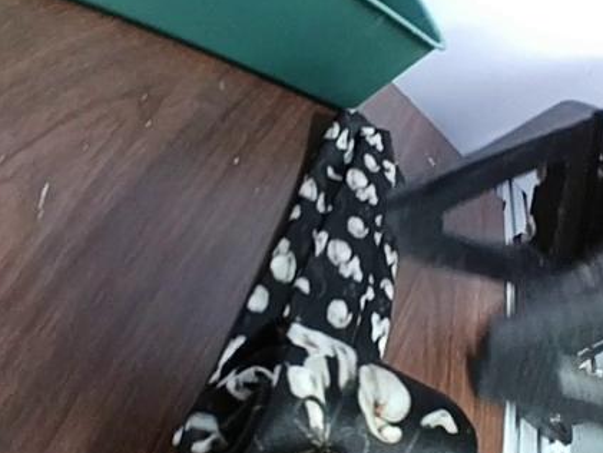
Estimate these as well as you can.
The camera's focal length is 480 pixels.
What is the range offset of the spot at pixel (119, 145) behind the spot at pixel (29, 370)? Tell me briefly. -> 6.7 centimeters, approximately.
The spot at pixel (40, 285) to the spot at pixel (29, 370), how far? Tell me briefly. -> I get 2.9 centimeters.
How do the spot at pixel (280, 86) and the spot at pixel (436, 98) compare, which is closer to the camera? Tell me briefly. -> the spot at pixel (280, 86)
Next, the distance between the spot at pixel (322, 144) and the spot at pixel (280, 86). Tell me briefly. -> It comes to 4.9 centimeters.
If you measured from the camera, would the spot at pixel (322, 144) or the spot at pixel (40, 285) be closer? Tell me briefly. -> That would be the spot at pixel (40, 285).
